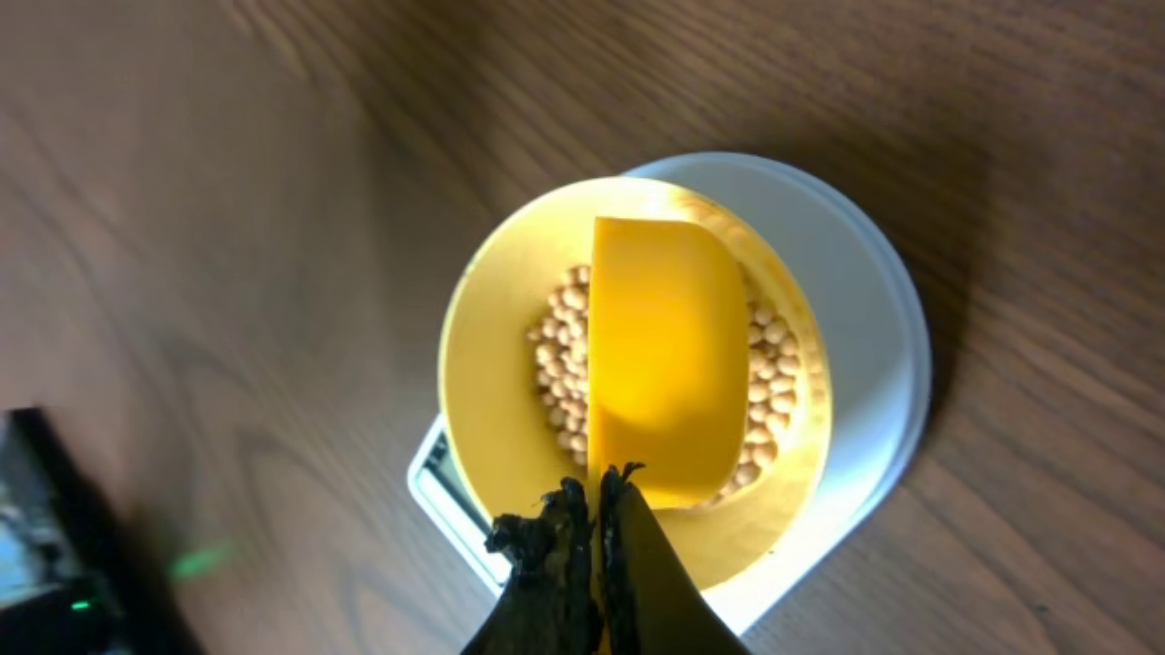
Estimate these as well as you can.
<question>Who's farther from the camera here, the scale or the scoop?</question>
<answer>The scale is further away.</answer>
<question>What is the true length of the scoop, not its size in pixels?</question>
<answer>Looks like 6.0 cm.</answer>
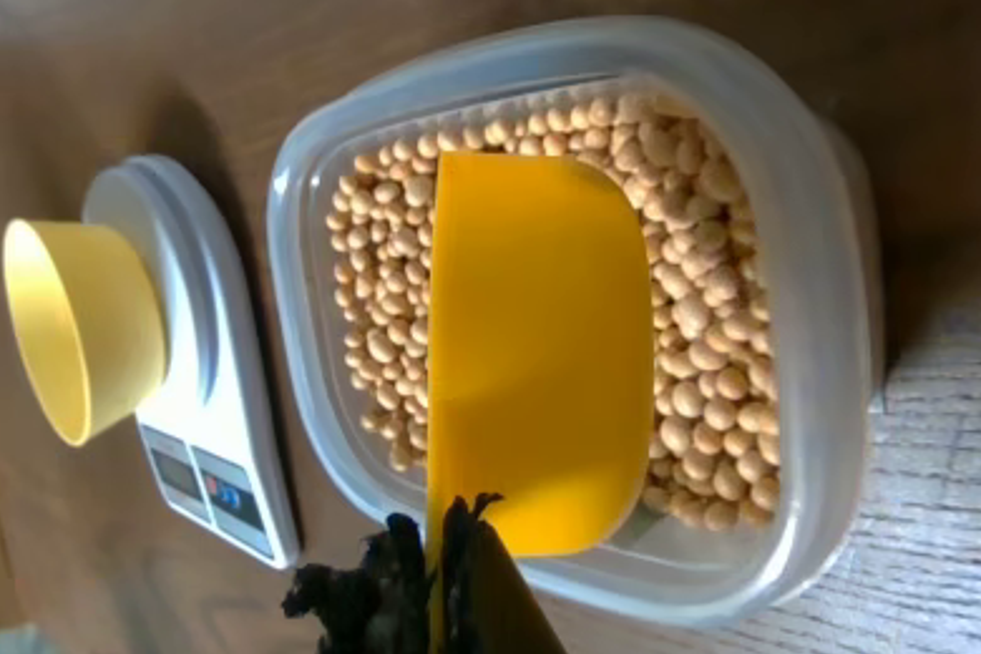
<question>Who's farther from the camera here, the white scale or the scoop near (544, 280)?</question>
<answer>The white scale is further away.</answer>
